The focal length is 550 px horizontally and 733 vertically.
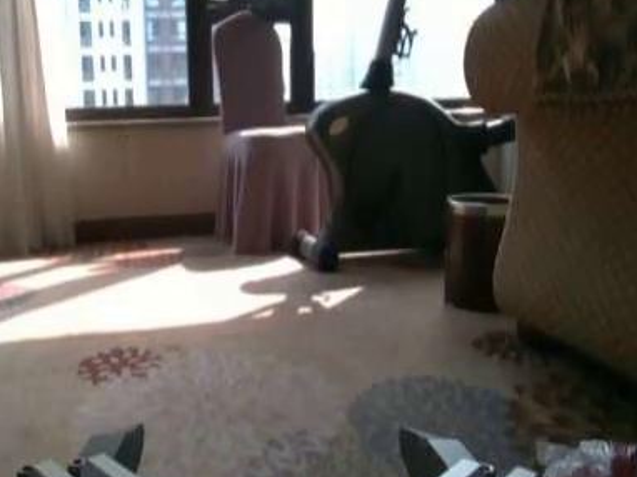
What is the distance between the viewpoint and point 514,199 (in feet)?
4.909

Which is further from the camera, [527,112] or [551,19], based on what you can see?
[527,112]

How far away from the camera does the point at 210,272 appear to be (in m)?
2.199

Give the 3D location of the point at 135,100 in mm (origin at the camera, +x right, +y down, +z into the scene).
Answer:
(-1027, -579, 2949)

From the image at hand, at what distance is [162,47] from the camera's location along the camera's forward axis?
2.972 meters

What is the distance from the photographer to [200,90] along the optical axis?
10.008 feet

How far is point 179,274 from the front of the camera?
2160 mm

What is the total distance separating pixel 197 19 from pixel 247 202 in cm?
100.9

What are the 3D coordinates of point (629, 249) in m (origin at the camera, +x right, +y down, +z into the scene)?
(0.617, 0.018, 1.182)

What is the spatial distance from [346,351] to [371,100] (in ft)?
3.750

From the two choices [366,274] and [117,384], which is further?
[366,274]

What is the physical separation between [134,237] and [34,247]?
514mm

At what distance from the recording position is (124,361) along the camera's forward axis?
1.339 metres

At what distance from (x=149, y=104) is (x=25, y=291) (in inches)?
51.06

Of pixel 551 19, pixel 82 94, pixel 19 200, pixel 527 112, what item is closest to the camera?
pixel 551 19

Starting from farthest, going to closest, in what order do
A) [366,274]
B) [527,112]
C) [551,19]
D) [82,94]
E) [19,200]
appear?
1. [82,94]
2. [19,200]
3. [366,274]
4. [527,112]
5. [551,19]

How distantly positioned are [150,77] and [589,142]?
232.8 centimetres

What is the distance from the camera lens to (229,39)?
288.8 cm

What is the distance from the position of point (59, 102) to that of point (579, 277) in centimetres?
238.4

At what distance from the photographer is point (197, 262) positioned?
2.323 metres

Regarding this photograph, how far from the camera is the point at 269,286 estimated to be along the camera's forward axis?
6.526ft

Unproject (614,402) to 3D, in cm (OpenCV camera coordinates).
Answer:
(61.0, 25.9, 121.5)
